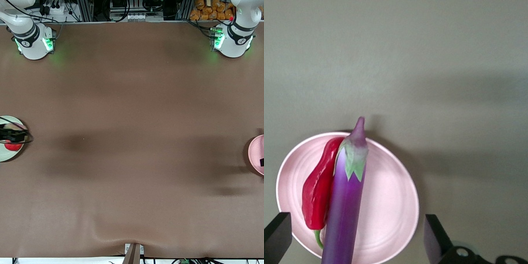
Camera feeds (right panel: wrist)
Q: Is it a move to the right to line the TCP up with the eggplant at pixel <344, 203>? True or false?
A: false
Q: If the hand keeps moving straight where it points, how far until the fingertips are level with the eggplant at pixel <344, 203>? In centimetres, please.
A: 9.5
